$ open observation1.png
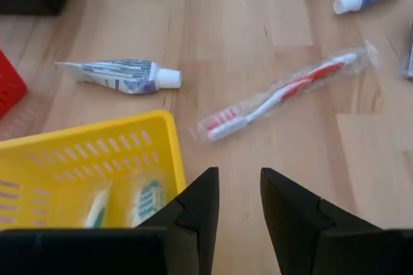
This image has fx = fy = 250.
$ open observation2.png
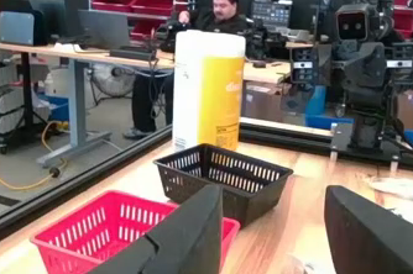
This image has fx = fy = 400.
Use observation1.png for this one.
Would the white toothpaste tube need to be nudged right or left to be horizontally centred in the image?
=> right
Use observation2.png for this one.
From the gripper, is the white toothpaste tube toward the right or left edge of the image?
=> right
